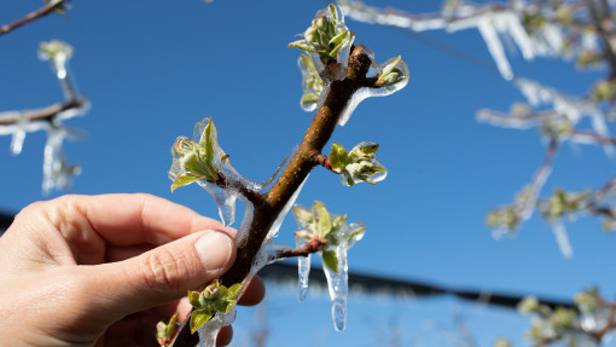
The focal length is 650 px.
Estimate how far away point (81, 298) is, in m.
0.32
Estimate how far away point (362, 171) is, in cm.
27.4
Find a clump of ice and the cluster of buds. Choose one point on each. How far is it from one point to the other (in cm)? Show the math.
Clump of ice: pixel (373, 91), depth ≈ 28.6 cm
Cluster of buds: pixel (196, 158), depth ≈ 27.3 cm
Offset across the image ≈ 8.2 cm
Depth offset = 28.6 - 27.3 = 1.3 cm
Total distance = sqrt(offset across the image^2 + depth offset^2) = sqrt(8.2^2 + 1.3^2) = 8.3 cm
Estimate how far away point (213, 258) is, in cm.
31.4
